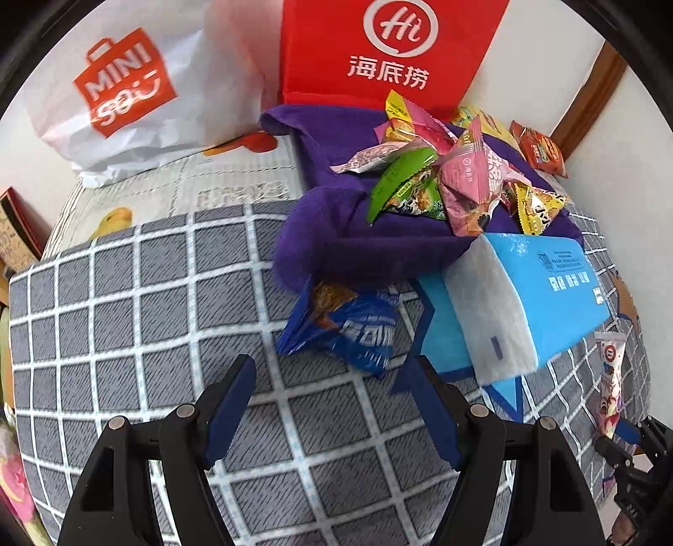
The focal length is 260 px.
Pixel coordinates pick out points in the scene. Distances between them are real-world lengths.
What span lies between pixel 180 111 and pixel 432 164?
226 mm

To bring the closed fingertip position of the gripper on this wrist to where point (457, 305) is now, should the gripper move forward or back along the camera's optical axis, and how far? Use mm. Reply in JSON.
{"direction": "forward", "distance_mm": 34}

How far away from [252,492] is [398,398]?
0.316 feet

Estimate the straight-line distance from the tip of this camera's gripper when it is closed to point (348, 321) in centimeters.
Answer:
2.1

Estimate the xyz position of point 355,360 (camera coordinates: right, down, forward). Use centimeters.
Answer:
(1.2, 3.6, 13.3)

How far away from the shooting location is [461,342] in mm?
158

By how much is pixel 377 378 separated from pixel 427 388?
0.168 ft

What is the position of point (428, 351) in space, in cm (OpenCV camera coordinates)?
(6.0, 3.7, 15.0)

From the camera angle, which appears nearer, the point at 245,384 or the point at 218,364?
the point at 245,384

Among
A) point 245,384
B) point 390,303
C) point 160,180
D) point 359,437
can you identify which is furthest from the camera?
point 160,180

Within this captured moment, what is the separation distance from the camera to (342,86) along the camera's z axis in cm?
21.7

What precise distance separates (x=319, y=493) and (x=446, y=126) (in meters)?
0.395

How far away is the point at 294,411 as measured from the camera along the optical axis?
0.124 metres

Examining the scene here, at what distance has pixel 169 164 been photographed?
207 millimetres

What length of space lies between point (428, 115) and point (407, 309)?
172mm

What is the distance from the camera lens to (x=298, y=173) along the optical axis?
0.213 meters

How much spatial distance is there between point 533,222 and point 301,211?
24.4 centimetres

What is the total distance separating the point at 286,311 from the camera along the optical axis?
0.147 m

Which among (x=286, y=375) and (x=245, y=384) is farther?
(x=286, y=375)

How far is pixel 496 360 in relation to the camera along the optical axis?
130 mm

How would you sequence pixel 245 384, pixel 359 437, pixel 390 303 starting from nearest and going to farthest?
pixel 245 384 < pixel 359 437 < pixel 390 303

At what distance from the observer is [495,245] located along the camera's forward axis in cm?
12.9

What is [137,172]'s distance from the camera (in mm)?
196

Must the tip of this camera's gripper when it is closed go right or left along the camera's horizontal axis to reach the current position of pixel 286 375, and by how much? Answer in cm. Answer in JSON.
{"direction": "left", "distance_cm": 2.5}

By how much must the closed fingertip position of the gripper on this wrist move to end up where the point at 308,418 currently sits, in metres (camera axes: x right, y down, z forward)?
(-0.013, 0.031, -0.006)

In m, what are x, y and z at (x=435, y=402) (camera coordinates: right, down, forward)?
(0.037, 0.039, 0.082)
